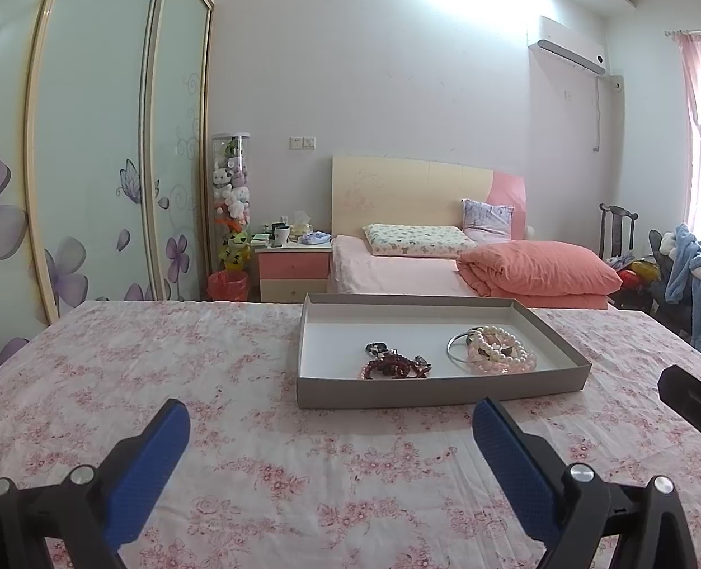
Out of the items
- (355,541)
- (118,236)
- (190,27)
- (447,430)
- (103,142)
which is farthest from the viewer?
(190,27)

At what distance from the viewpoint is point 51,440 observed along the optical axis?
0.20 meters

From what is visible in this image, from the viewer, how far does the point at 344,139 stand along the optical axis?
87.27 inches

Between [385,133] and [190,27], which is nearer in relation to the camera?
[190,27]

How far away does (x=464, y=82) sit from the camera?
84.62 inches

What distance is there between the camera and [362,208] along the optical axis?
2299 mm

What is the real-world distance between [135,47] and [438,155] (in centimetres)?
203.0

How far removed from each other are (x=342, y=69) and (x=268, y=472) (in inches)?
96.68

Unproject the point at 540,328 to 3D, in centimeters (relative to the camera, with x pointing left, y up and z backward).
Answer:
(-26.6, -5.7, -42.5)

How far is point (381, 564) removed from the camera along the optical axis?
154 mm

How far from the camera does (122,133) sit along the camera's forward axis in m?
1.10

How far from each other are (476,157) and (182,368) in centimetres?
253.0

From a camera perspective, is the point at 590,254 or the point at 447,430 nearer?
the point at 447,430

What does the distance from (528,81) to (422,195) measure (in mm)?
1432

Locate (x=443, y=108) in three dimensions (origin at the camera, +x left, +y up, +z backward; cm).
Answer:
(-68.7, 128.7, -220.5)

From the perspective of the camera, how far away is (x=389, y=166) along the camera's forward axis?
224.8 centimetres

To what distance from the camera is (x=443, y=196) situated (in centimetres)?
233.0

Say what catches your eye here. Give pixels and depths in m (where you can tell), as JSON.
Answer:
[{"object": "dark red bead string", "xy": [393, 368]}, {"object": "orange quilt", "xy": [538, 275], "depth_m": 1.251}, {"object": "pink floral cloth", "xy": [278, 502], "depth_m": 0.197}, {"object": "pink nightstand", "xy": [292, 273], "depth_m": 2.094}, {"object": "shallow grey tray", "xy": [446, 390], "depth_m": 0.299}, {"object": "silver bangle", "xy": [454, 348]}]
